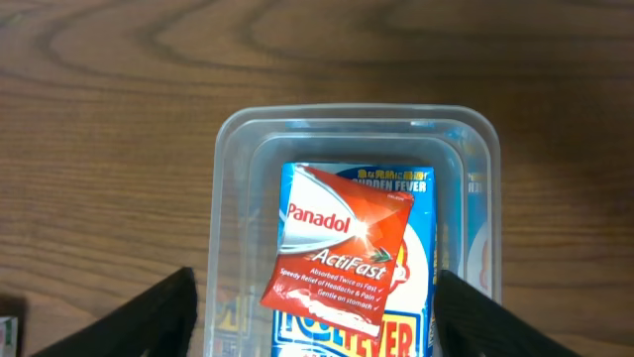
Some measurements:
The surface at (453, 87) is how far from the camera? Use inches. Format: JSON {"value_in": 9.3}
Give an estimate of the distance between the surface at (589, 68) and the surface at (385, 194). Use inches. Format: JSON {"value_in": 7.0}
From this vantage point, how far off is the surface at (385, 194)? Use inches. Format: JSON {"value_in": 7.2}
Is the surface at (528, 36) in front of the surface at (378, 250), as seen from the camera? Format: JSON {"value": false}
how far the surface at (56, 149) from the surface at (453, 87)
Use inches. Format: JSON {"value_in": 13.7}
